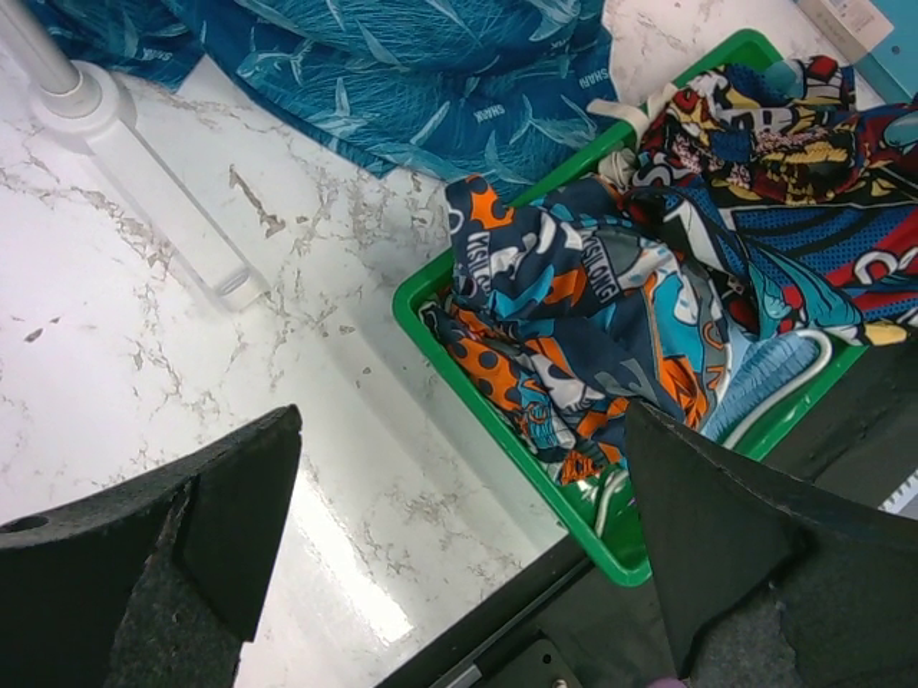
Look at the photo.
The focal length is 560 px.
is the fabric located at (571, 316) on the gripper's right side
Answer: yes
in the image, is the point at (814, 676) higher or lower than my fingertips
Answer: lower
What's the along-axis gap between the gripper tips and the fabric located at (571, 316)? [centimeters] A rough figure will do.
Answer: 16
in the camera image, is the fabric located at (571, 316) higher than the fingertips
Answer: yes
